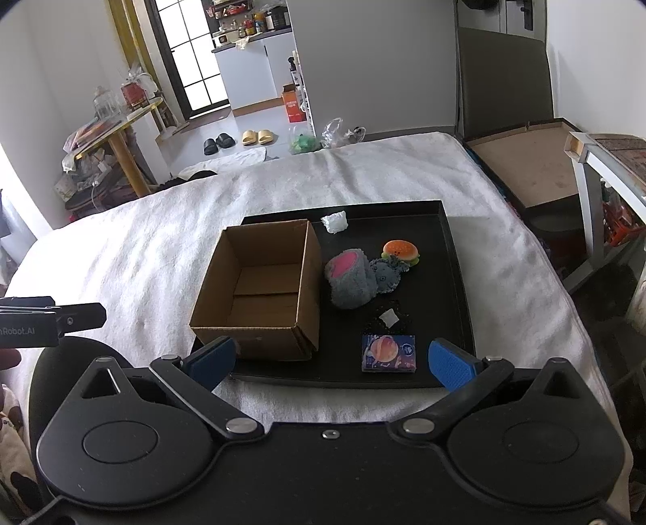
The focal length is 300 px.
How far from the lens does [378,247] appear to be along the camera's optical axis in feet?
1.715

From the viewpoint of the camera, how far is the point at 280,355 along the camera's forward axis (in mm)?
382

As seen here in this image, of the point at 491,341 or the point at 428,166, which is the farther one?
the point at 428,166

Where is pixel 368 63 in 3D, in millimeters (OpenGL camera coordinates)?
(200, 1099, -1344)

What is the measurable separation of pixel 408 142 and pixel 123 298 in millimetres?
826

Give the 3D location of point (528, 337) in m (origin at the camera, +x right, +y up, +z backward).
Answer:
(0.286, -0.102, -0.361)

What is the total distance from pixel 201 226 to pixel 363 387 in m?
0.547

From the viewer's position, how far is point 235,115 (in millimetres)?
2573

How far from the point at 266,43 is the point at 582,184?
264.7 centimetres

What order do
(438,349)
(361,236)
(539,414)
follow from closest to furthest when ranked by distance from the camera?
(539,414) < (438,349) < (361,236)

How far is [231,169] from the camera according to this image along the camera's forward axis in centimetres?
176.4

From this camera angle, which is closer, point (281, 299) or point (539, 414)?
point (539, 414)

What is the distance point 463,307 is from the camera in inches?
15.62

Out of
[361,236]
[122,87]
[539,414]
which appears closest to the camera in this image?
[539,414]

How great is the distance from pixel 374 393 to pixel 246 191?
0.600 m

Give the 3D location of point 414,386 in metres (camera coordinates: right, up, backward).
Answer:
(0.106, -0.153, -0.355)

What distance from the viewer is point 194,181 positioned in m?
0.850

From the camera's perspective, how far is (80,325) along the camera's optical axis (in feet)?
0.472

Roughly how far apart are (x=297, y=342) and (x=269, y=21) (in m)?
2.978

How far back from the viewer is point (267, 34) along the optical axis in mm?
2015

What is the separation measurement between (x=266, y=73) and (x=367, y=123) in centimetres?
138.9

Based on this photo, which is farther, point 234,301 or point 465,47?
point 465,47

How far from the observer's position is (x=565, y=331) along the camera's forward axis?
346 millimetres
